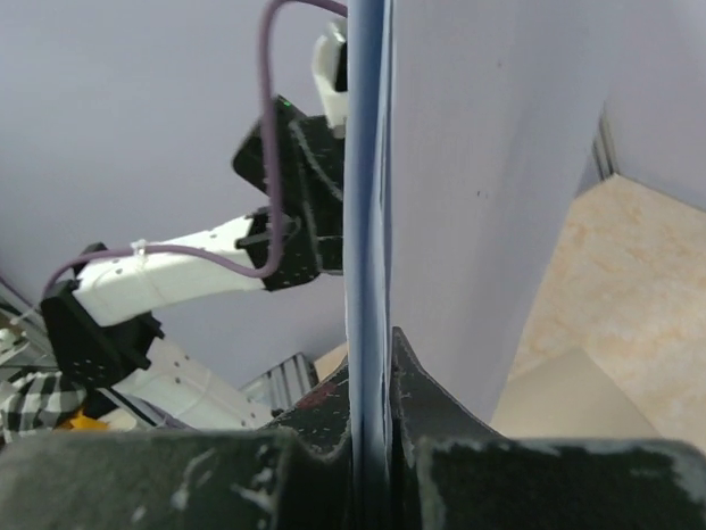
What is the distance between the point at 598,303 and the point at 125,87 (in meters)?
0.762

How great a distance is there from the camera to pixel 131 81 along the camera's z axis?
0.716 m

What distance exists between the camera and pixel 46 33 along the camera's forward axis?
0.670 meters

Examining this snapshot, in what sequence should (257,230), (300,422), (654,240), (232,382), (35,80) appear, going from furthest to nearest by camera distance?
(232,382) > (654,240) > (35,80) > (257,230) > (300,422)

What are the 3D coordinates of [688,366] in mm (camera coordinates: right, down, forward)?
(425, 129, 582)

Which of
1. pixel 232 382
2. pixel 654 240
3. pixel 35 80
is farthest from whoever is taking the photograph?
pixel 232 382

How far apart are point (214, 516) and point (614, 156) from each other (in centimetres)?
106.3

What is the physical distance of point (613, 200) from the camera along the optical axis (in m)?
0.880

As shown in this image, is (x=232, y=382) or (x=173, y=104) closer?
(x=173, y=104)

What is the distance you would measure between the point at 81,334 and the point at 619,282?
720 mm

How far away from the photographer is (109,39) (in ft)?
2.255

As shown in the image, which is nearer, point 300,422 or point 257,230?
point 300,422

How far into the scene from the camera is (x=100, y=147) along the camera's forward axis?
2.446 feet

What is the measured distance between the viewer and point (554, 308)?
2.500ft

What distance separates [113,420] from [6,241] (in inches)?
17.95

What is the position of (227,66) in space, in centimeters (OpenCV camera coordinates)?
(-18.1, -29.0, 73.7)

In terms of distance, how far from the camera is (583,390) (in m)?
0.630

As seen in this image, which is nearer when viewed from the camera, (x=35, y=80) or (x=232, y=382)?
(x=35, y=80)

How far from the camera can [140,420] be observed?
3.173ft

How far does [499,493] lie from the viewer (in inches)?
1.22

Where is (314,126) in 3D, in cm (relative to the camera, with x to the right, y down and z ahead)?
(-2.6, -9.7, 35.1)

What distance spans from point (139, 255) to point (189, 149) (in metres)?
0.343

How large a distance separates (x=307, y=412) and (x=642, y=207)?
919 mm
